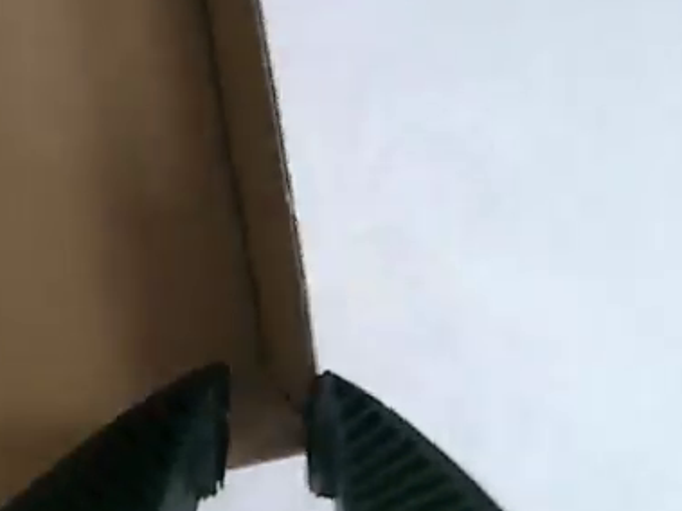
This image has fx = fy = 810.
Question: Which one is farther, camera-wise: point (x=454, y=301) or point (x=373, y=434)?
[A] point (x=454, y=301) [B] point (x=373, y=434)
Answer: A

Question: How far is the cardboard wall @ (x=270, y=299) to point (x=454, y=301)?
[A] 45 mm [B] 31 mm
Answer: A

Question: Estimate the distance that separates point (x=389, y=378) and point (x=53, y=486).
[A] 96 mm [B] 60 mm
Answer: A

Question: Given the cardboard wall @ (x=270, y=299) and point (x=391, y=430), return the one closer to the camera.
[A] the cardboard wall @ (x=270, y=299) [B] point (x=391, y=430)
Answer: B

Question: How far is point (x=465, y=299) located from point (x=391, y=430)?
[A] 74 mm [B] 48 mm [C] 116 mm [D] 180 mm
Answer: A

